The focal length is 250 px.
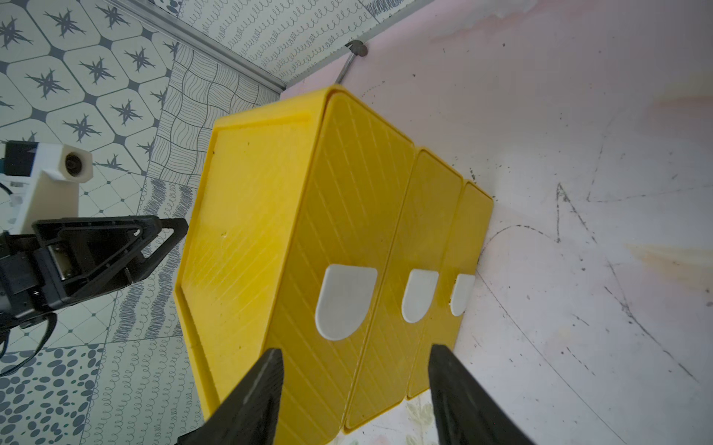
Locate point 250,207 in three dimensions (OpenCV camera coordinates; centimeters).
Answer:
(-6.5, -0.6, 15.7)

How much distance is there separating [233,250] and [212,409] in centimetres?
8.6

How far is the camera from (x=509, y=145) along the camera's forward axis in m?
0.26

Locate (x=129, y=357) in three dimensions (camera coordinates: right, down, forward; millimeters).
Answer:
(-513, 298, 571)

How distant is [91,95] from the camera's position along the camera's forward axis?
0.51 metres

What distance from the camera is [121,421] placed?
0.57m

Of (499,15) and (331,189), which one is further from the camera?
(499,15)

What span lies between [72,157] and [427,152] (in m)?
0.32

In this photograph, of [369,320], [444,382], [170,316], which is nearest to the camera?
[444,382]

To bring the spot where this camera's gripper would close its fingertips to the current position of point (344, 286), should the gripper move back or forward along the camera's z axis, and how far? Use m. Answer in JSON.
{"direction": "forward", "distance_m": 0.034}

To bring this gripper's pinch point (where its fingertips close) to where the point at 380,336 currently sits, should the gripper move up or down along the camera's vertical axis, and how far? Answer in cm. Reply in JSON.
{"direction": "down", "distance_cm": 2.5}

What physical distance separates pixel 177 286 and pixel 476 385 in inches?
11.27

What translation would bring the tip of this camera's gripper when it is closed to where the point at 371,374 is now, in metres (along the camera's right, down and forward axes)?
(0.012, 0.050, 0.077)

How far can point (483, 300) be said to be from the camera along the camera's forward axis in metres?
0.26

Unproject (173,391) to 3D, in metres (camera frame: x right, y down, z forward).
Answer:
(-0.458, 0.413, 0.634)

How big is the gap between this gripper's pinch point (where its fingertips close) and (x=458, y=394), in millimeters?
39

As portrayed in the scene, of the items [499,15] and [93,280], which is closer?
[93,280]

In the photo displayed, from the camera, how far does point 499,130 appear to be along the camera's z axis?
0.27 metres

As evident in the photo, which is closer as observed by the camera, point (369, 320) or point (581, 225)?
point (369, 320)

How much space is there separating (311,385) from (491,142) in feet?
0.91

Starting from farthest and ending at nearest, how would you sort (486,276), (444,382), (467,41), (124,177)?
(124,177)
(467,41)
(486,276)
(444,382)

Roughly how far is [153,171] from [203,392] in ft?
1.98

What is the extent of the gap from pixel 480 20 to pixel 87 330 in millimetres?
873

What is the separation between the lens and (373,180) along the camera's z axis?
0.455 feet

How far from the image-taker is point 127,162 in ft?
1.81

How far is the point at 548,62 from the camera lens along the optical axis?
250 millimetres

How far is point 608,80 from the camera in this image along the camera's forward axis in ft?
0.70
